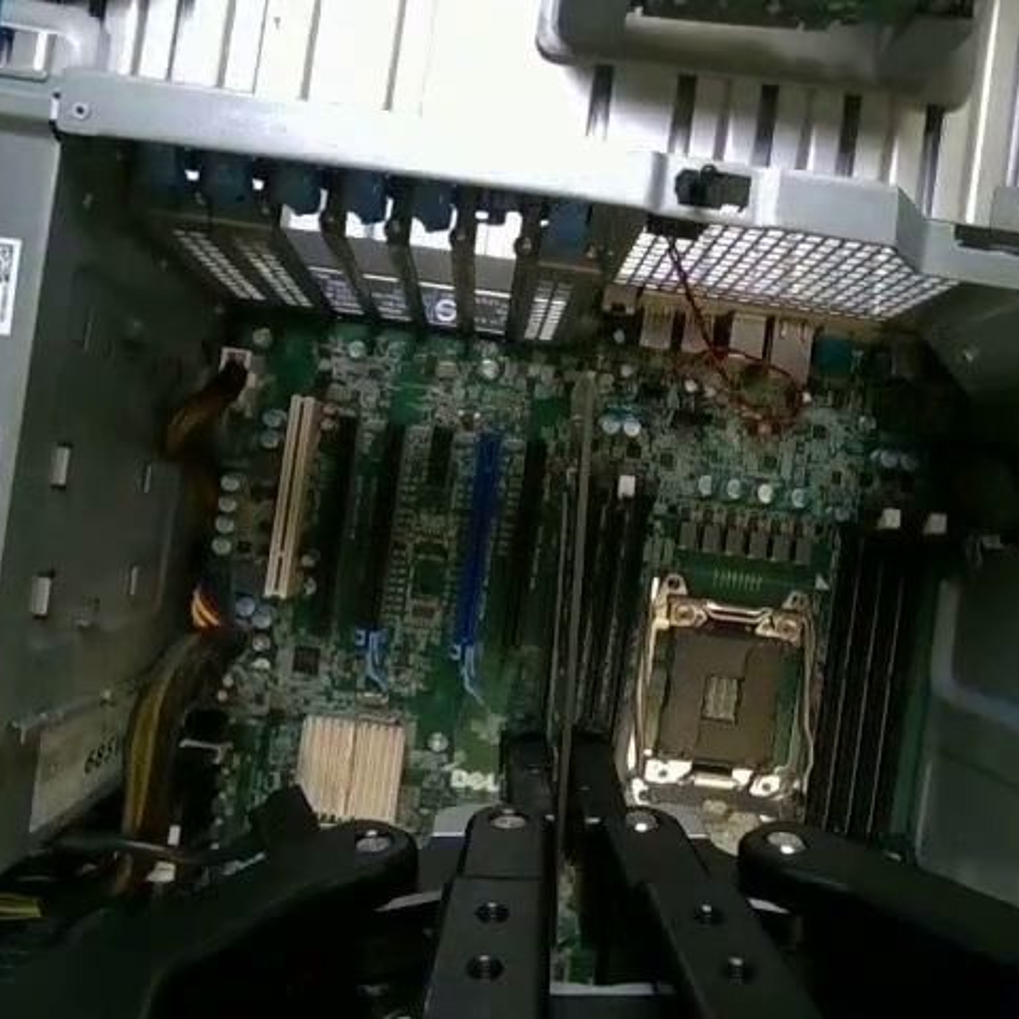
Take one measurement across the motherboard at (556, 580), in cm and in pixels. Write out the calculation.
Physical size: about 27.1 cm
Edges: (202, 579), (835, 582)
Size in pixels = sqrt((835 - 202)^2 + (582 - 579)^2) = 633 px
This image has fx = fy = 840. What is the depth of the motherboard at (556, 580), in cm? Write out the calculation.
Distance from the camera = focal length * physical size / size in pixels = 840 * 27.1 / 633 = 36.0 cm
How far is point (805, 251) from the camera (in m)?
0.27
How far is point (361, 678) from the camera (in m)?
0.36
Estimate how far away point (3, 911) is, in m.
0.29
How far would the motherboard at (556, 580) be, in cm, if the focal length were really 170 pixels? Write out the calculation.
Distance from the camera = focal length * physical size / size in pixels = 170 * 27.1 / 633 = 7.3 cm
